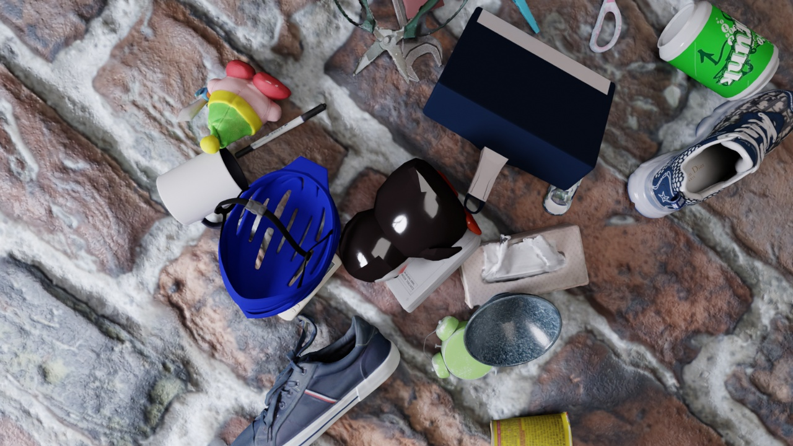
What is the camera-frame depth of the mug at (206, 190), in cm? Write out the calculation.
Opposite edges: (164, 206), (239, 166)
True size across the line of sight ≈ 12.0 cm
Size in the image = √((239 - 164)² + (206 - 166)²) = 85 px
Focal length ≈ 570 px
Distance = focal length · true size / size in the image = 570 · 12.0 / 85 = 80.5 cm
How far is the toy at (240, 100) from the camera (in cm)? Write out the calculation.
Opposite edges: (202, 150), (277, 79)
True size across the line of sight ≈ 14.1 cm
Size in the image = √((277 - 202)² + (150 - 79)²) = 103 px
Distance = focal length · true size / size in the image = 570 · 14.1 / 103 = 78.0 cm
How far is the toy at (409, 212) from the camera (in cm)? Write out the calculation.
Opposite edges: (351, 275), (452, 186)
True size across the line of sight ≈ 18.5 cm
Size in the image = √((452 - 351)² + (275 - 186)²) = 135 px
Distance = focal length · true size / size in the image = 570 · 18.5 / 135 = 78.1 cm
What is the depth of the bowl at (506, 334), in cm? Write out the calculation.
Opposite edges: (464, 330), (561, 329)
True size across the line of sight ≈ 13.6 cm
Size in the image = √((561 - 464)² + (330 - 329)²) = 97 px
Distance = focal length · true size / size in the image = 570 · 13.6 / 97 = 79.9 cm
